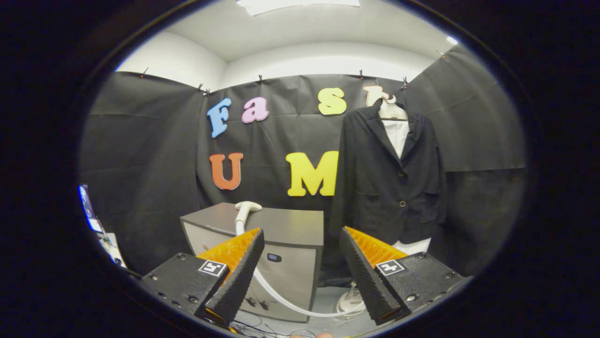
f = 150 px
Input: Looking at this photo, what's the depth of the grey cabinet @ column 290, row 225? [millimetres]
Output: 448mm, roughly.
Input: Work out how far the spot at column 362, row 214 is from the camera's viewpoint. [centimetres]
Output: Roughly 47.1cm from the viewpoint.
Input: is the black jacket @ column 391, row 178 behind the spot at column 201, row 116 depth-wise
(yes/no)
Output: No
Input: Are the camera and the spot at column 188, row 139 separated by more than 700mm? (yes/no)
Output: Yes
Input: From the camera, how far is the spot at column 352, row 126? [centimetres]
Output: Maybe 51.5cm.
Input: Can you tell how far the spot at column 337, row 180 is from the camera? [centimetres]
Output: I'd estimate 54.5cm.
